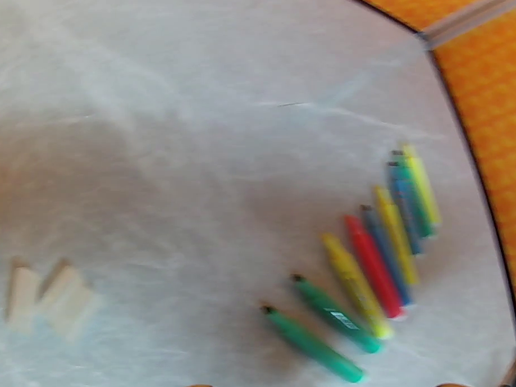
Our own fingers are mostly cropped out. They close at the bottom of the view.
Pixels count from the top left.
jaw tips to the blue marker @ x=370, y=218 forward along the tool axis: 28.4 cm.
lateral correction for the green pen @ x=293, y=332: Left by 0.6 cm.
end effector advance needed to reach the yellow pen @ x=413, y=160: 40.6 cm.
gripper lateral delta to the yellow marker @ x=346, y=266: Right by 4.2 cm.
the blue marker @ x=370, y=218 left or right of hand: Right.
forward distance from the fingertips along the gripper's axis to the green pen @ x=293, y=332: 14.7 cm.
